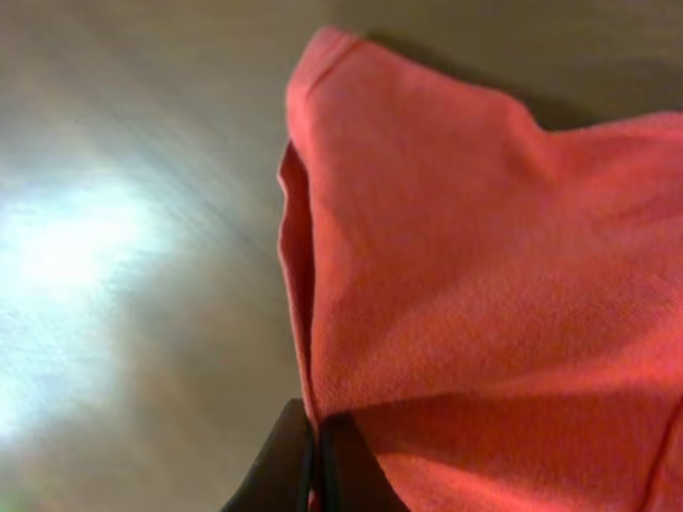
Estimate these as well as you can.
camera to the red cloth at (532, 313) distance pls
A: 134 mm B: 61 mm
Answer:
A
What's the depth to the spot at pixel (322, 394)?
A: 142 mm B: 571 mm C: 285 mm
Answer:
A
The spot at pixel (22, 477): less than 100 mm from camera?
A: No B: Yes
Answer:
A
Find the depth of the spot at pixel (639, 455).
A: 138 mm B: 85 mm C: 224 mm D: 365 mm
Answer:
A
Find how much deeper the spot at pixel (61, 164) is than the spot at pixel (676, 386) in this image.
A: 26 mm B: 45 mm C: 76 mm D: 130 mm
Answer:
C
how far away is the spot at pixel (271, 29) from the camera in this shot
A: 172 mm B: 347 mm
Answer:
A
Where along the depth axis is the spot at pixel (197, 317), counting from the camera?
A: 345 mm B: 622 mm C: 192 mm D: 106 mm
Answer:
C
